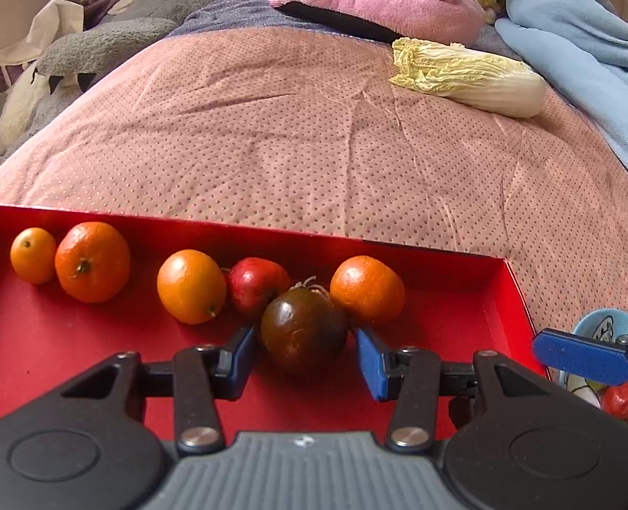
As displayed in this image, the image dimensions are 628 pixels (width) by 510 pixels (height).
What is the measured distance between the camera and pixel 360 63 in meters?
0.401

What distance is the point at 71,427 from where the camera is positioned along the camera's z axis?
0.053 meters

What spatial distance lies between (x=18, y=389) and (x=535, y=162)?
0.479 metres

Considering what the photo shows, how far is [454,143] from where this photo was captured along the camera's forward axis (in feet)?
1.081

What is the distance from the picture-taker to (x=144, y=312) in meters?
0.168

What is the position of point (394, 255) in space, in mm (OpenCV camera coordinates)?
(44, 0, 192)

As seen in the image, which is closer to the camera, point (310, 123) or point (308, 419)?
point (308, 419)

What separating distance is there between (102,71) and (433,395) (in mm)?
778

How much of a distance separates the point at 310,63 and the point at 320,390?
364 mm

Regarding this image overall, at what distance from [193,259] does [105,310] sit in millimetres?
59

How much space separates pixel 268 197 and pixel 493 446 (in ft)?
0.692

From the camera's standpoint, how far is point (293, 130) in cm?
29.3

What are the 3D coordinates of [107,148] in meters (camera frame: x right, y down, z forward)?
(-0.163, -0.083, 0.241)

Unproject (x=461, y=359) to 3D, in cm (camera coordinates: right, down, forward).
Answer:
(8.3, 5.9, 18.4)

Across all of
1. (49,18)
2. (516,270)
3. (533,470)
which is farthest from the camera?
(49,18)

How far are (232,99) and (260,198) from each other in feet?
0.415

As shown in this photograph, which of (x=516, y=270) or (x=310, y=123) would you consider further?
(x=310, y=123)

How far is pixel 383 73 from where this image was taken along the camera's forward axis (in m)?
0.400

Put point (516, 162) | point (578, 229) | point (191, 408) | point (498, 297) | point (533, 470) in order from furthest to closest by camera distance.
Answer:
1. point (516, 162)
2. point (578, 229)
3. point (498, 297)
4. point (191, 408)
5. point (533, 470)

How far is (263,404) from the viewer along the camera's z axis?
0.153m

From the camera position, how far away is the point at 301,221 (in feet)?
0.761

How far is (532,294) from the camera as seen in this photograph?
22.4 centimetres

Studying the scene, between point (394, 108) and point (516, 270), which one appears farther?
point (394, 108)
